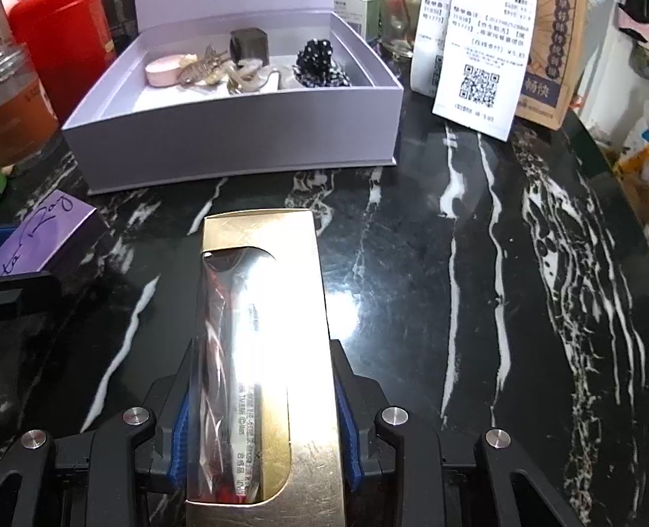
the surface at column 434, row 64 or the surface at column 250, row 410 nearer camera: the surface at column 250, row 410
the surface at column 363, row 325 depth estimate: 16.3 cm
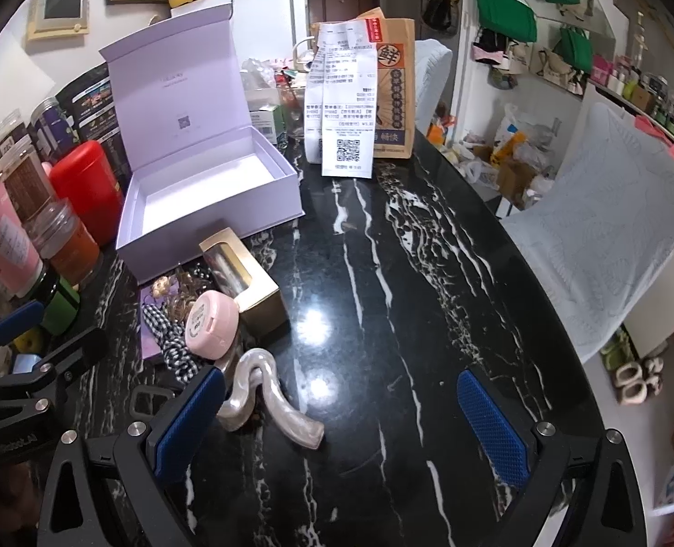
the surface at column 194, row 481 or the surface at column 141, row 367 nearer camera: the surface at column 194, row 481
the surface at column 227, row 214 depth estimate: 28.3 cm
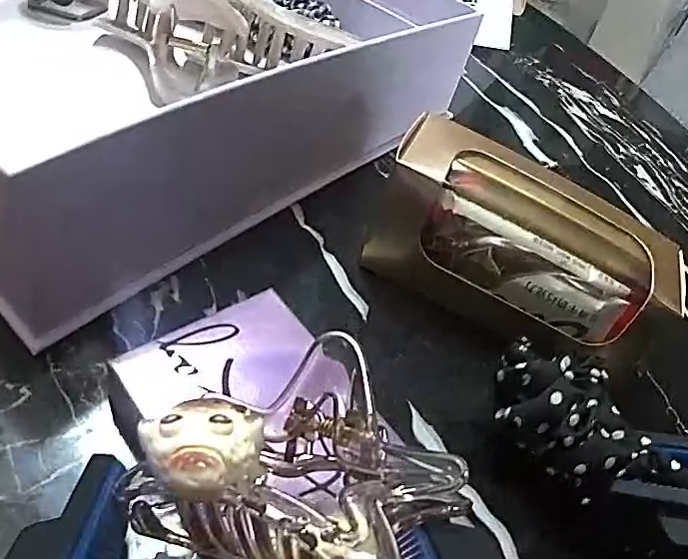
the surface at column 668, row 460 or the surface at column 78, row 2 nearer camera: the surface at column 668, row 460
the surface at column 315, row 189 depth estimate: 22.0 cm
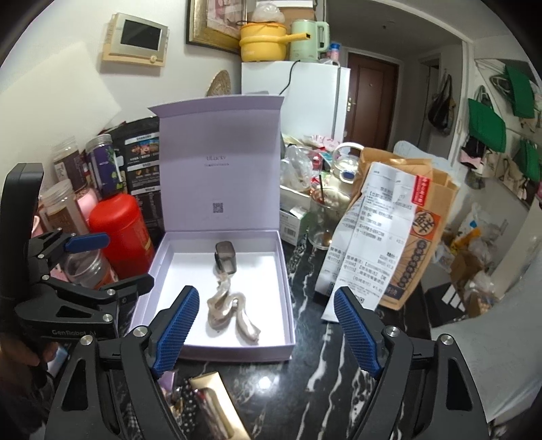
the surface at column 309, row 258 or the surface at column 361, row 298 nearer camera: the surface at column 361, row 298
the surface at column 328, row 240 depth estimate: 42.5 cm
